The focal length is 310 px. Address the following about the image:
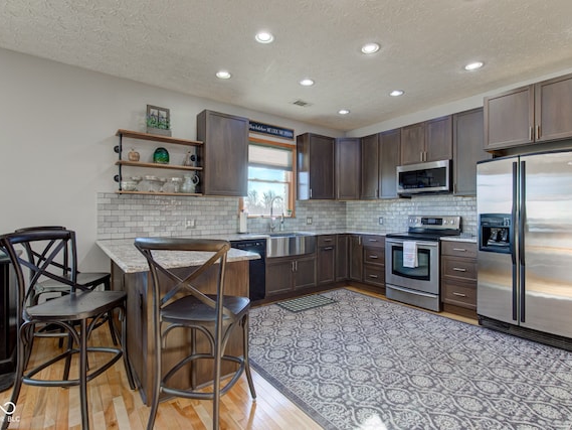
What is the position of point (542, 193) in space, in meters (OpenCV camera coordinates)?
(2.36, -0.19, 2.79)

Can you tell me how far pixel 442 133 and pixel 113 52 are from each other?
388 cm

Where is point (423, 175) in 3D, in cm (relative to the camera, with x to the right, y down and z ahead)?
(189, -54, 422)

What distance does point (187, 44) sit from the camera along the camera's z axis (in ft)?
9.34

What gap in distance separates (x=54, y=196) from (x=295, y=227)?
3176 millimetres

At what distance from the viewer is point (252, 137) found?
4.71 meters

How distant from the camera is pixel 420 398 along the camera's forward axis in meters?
2.01

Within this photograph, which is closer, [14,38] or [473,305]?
[14,38]

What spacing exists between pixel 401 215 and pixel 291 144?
2106mm

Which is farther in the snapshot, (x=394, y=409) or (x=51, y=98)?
(x=51, y=98)

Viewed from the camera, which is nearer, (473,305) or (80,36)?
(80,36)

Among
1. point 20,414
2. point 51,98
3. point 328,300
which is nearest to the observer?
point 20,414

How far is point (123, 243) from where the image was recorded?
3224 millimetres

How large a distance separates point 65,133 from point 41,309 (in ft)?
7.59

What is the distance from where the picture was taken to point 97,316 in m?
1.87

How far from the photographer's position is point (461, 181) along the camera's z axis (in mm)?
3845

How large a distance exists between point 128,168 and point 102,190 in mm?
374

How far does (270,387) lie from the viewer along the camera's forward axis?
2.17 metres

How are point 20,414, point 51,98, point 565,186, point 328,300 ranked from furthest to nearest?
point 328,300, point 51,98, point 565,186, point 20,414

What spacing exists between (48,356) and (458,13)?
4245mm

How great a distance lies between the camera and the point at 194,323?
5.44ft

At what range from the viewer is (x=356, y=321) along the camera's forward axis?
343 cm

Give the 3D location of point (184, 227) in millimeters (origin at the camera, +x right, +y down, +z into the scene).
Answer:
(-1307, 156, 4079)
